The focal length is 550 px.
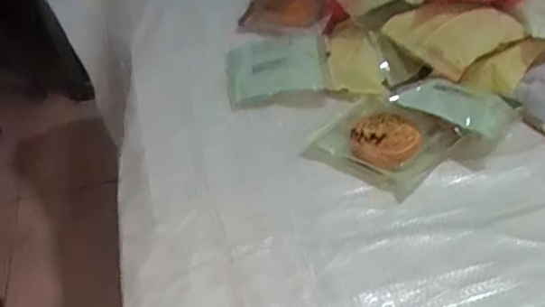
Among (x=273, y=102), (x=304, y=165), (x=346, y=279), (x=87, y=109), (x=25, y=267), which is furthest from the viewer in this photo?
(x=87, y=109)

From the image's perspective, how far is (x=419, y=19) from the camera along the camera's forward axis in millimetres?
571

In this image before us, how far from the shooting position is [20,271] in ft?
4.08

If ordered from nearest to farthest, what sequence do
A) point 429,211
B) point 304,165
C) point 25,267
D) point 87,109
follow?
point 429,211, point 304,165, point 25,267, point 87,109

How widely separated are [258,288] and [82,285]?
869 millimetres

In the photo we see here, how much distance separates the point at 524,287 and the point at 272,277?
0.674 feet

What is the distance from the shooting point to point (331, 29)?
0.66 metres

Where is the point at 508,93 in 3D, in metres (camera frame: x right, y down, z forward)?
(0.241, -0.061, 0.558)

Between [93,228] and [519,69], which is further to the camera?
[93,228]

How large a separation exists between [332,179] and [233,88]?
16.9 cm

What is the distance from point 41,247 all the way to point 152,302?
913 millimetres

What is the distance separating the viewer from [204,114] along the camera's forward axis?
0.65m

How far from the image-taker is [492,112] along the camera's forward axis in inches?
21.28

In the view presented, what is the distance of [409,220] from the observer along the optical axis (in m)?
0.50

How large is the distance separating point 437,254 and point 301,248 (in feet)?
0.38

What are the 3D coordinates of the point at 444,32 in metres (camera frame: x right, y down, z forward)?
(0.176, -0.124, 0.557)

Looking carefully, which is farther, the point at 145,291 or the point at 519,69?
the point at 519,69

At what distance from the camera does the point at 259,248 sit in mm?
488

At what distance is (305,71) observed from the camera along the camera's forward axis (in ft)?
1.99

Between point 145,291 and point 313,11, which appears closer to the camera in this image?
point 145,291

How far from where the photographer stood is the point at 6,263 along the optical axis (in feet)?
4.17

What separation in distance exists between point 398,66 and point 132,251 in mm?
337

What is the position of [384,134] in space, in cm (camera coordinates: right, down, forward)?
(11.0, -1.8, 53.5)
